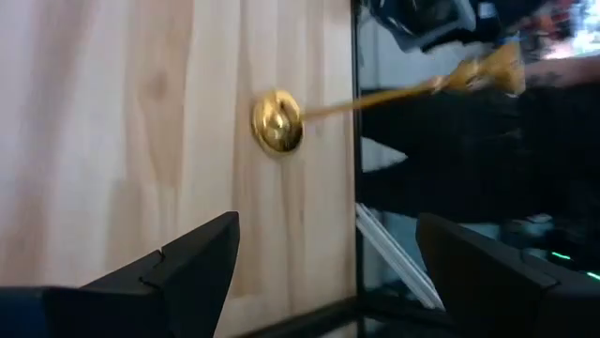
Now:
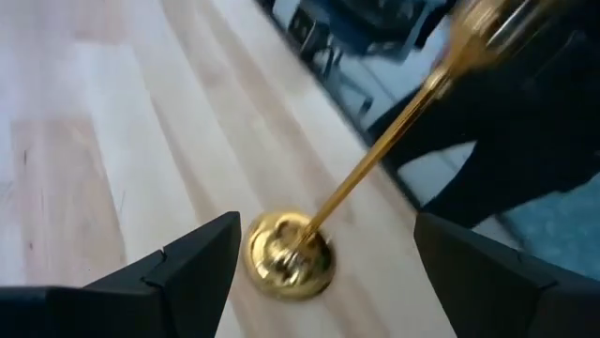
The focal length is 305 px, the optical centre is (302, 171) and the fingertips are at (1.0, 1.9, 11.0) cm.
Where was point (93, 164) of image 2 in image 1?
out of view
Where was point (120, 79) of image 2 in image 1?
out of view
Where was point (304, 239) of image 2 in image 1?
[295, 119]
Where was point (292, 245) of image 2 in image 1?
[285, 119]
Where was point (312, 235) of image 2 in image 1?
[299, 121]
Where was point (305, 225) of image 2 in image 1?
[296, 113]
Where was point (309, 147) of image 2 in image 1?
[323, 65]
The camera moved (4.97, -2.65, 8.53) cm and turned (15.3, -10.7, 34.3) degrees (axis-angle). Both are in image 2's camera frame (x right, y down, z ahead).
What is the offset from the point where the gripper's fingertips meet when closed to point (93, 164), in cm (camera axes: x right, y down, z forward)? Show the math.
Match in image 1: out of view, so can't triangulate
Depth by eye ≈ 18.3 cm
Right of the camera ≈ -12.7 cm
Down from the camera ≈ -0.4 cm
From the fingertips = (right, down, depth) - fingertips = (-12.7, -0.4, 18.3) - (1.0, 1.9, 11.0) = (-13.7, -2.3, 7.3) cm
Between the fingers? no
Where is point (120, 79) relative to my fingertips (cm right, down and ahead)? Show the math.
Match in image 1: out of view, so can't triangulate
Depth by eye ≈ 22.7 cm
Right of the camera ≈ -13.7 cm
Down from the camera ≈ -7.0 cm
From the fingertips = (right, down, depth) - fingertips = (-13.7, -7.0, 22.7) - (1.0, 1.9, 11.0) = (-14.7, -8.9, 11.7) cm
Between the fingers? no
